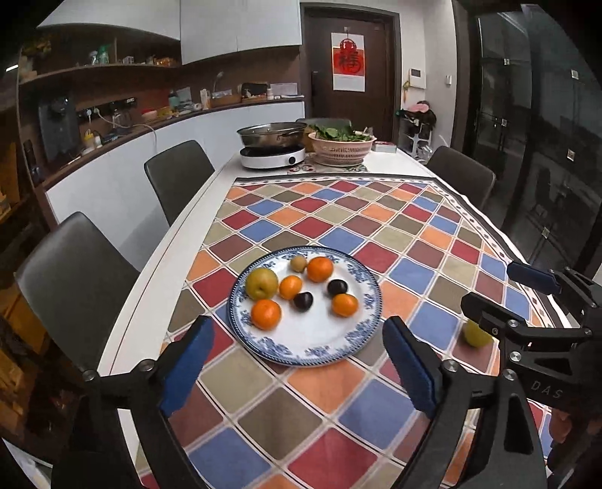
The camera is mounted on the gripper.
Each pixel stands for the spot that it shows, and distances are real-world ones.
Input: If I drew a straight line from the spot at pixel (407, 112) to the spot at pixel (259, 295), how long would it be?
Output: around 227 centimetres
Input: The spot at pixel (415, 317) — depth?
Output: around 29 centimetres
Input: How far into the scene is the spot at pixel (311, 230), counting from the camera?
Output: around 48 centimetres
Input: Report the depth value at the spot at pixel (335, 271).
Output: around 37 centimetres
